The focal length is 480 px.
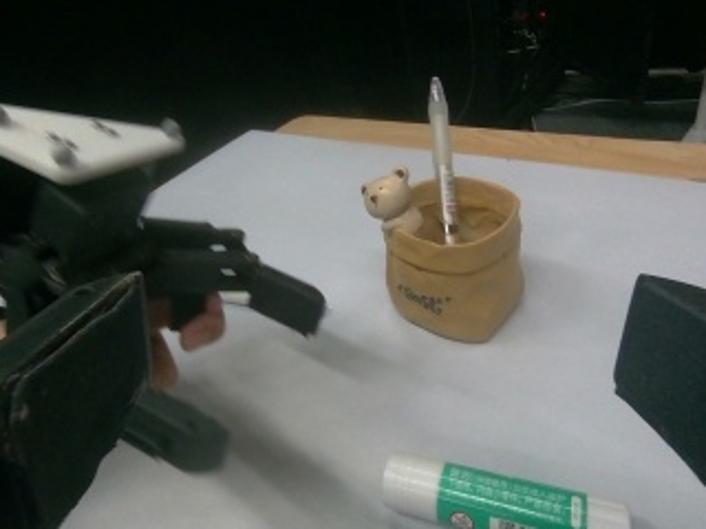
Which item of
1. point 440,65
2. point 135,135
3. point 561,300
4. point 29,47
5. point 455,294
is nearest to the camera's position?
point 135,135

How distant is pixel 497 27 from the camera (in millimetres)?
1532

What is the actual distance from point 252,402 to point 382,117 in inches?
63.24

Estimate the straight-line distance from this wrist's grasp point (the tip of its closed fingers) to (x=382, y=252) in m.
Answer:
0.279

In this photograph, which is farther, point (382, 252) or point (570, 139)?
point (570, 139)

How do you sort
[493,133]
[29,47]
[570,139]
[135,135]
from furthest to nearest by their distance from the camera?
1. [29,47]
2. [493,133]
3. [570,139]
4. [135,135]

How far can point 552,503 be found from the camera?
0.192 m

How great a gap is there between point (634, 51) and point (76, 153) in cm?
178.8

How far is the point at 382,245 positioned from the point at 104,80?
0.740 meters

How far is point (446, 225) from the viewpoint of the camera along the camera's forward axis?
29.1 cm

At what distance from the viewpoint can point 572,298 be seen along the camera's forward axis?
0.306 m

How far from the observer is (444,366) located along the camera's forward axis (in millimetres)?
287

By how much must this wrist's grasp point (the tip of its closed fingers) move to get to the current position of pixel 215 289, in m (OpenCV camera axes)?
(-0.070, 0.006, 0.114)

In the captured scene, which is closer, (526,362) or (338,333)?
(526,362)

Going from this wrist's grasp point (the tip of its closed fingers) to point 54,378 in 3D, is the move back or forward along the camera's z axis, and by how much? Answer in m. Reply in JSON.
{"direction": "back", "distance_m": 0.053}

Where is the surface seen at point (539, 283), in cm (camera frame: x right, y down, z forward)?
(12.3, 1.2, 32.3)

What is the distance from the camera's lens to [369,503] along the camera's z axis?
0.232 meters

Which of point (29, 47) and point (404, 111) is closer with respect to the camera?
point (29, 47)

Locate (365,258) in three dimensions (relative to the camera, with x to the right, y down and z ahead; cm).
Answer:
(0.9, -0.4, 38.8)

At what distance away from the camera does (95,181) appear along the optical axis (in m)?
0.194

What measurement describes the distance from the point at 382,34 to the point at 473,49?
0.304 m

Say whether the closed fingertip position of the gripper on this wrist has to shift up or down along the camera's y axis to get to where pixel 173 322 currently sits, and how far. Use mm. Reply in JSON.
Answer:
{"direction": "down", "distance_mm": 24}

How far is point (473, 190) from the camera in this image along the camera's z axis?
0.299 m

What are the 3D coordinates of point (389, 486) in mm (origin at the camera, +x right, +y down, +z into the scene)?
(16, 99, 214)

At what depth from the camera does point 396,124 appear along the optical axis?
646 mm

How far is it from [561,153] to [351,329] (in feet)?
0.998

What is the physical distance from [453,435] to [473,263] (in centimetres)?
9.0
